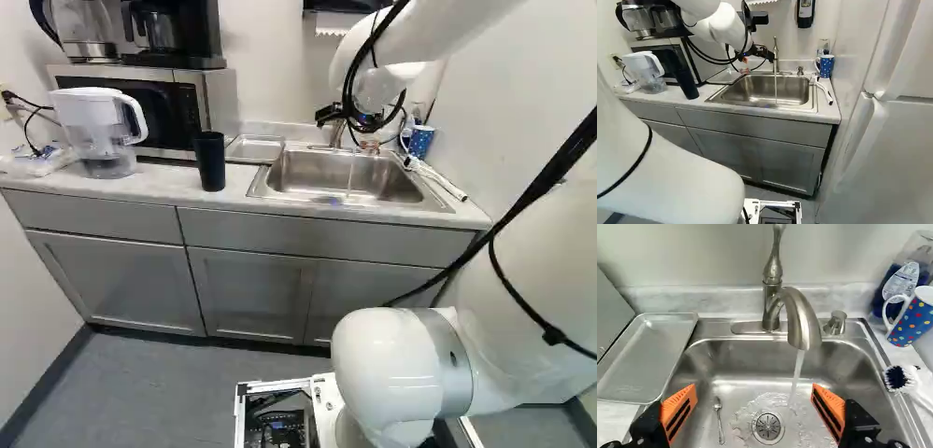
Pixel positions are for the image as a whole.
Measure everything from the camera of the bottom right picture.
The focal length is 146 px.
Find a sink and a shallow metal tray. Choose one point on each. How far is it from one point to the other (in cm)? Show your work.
Sink: at (852, 363), depth: about 42.8 cm
Shallow metal tray: at (643, 357), depth: about 44.6 cm
Offset across the image: about 62.8 cm
Depth offset = 44.6 - 42.8 = 1.8 cm
Distance = sqrt(offset across the image^2 + depth offset^2) = sqrt(62.8^2 + 1.8^2) = 62.8 cm
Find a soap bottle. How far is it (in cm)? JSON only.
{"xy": [903, 280], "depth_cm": 35.4}
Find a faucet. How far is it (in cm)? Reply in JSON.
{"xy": [801, 320], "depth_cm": 21.6}
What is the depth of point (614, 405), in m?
0.361
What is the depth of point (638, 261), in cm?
43.7
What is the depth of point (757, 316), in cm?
51.8
